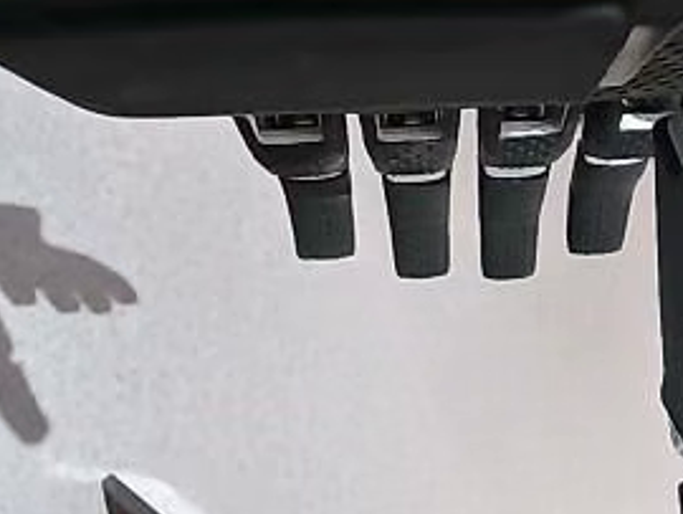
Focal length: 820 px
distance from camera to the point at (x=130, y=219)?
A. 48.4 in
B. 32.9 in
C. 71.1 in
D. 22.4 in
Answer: D
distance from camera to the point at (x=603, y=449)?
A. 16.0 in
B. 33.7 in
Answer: B
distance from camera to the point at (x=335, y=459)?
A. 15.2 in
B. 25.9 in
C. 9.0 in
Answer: B
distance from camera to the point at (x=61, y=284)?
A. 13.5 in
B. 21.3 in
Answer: B
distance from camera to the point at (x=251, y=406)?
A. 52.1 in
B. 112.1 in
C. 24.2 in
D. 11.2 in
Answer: C
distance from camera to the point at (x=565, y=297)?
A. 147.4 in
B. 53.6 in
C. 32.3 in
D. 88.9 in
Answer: C
